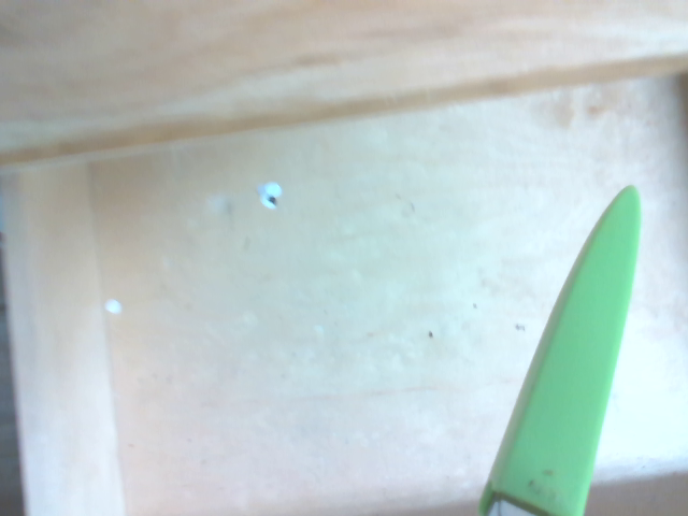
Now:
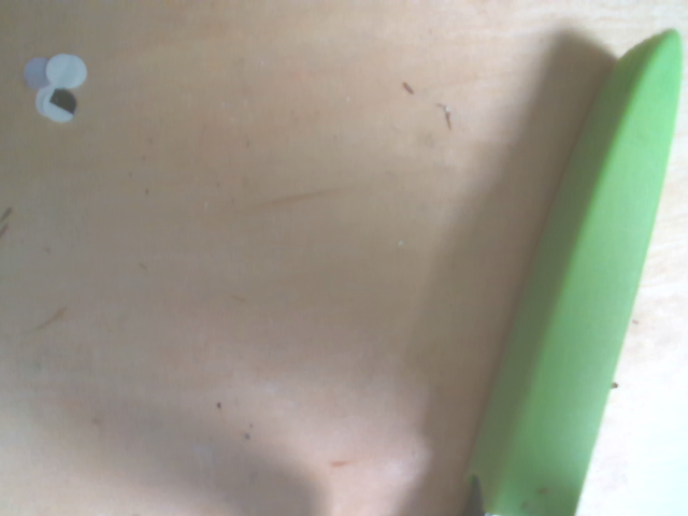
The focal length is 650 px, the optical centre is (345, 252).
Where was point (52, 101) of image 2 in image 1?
[267, 200]
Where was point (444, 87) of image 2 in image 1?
[411, 194]
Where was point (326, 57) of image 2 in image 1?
[367, 183]
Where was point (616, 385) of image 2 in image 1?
[477, 306]
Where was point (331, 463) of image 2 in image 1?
[368, 336]
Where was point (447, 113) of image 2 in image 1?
[412, 204]
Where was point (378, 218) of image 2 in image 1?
[387, 243]
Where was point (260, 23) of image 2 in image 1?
[343, 171]
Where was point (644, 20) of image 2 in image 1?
[486, 170]
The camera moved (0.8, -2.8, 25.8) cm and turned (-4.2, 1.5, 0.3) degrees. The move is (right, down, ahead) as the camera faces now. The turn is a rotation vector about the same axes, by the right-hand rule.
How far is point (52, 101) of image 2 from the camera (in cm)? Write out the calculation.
Same point in image 1: (267, 200)
Lens distortion: small
With the camera's turn undone = (267, 200) rotated by (4.2, -1.5, -0.3) degrees = (249, 152)
Shift in x = 249 - 52 = 197 px
Pixels from centre = 249 - 345 = -96 px
Depth = (focal length · move right - pixels from centre · move ahead) / shift = (650 · 0.8 - (-96) · 25.8) / 197 = (520 - (-2476.8)) / 197 = 2996.8 / 197 = 15.2 cm
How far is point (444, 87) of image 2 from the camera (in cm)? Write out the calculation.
Same point in image 1: (411, 194)
Lens distortion: small
With the camera's turn undone = (411, 194) rotated by (4.2, -1.5, -0.3) degrees = (394, 145)
Shift in y = 145 - 87 = 58 px
Pixels from centre = 145 - 252 = -107 px
Depth = (focal length · move down - pixels from centre · move ahead) / shift = (650 · (-2.8) - (-107) · 25.8) / 58 = (-1820 - (-2760.6)) / 58 = 940.6 / 58 = 16.2 cm
